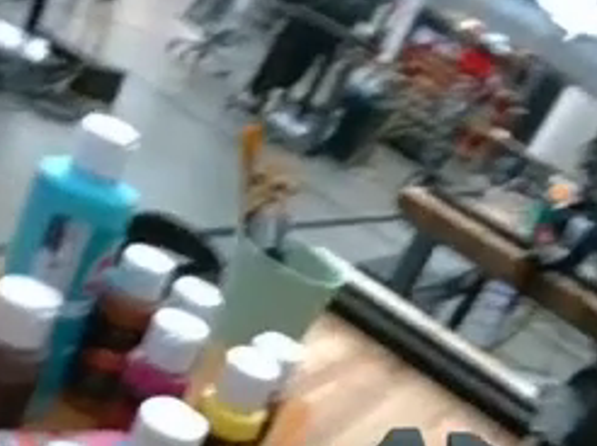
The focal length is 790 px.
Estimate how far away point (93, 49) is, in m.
4.035
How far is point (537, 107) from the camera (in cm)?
381.6
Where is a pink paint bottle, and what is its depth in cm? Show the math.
Position in the image: (156, 372)
Opposite edges: (129, 362), (185, 387)
Apparent span = sqrt((185 - 129)^2 + (387 - 362)^2) = 61 px
True span ≈ 3.0 cm
Distance = focal length * true span / apparent span = 790 * 3.0 / 61 = 38.9 cm
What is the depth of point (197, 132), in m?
4.087
